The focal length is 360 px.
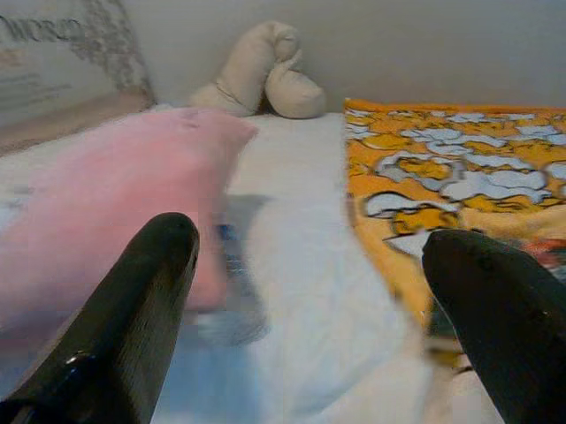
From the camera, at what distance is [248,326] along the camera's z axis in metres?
0.35

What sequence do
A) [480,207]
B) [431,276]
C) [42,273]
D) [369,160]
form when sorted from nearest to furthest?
[431,276]
[42,273]
[480,207]
[369,160]

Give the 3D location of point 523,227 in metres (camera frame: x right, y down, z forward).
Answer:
(0.294, 0.021, 0.439)

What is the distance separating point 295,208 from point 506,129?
30.51 inches

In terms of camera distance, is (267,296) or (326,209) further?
(326,209)

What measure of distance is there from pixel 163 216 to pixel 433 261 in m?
0.08

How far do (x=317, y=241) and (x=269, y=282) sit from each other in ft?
0.35

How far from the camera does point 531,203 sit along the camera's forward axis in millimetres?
571

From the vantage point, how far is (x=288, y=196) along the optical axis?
0.63 metres

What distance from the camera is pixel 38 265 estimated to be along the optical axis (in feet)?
0.80

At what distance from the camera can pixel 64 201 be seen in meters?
0.27

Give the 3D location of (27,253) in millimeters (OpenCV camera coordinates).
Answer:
(-175, 30, 248)

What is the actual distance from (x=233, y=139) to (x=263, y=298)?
0.21m

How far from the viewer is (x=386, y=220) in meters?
0.51

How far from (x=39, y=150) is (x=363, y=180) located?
77.7cm

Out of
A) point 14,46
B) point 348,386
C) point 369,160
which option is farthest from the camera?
point 14,46

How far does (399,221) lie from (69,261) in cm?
40.6

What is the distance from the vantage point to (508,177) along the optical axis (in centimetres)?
67.6

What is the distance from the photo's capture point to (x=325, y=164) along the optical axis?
782 mm

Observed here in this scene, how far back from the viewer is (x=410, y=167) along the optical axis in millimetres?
719

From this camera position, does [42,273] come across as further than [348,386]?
No

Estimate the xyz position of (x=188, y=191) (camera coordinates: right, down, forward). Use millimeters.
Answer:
(-75, -15, 291)

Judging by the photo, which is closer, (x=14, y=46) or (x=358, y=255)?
(x=358, y=255)
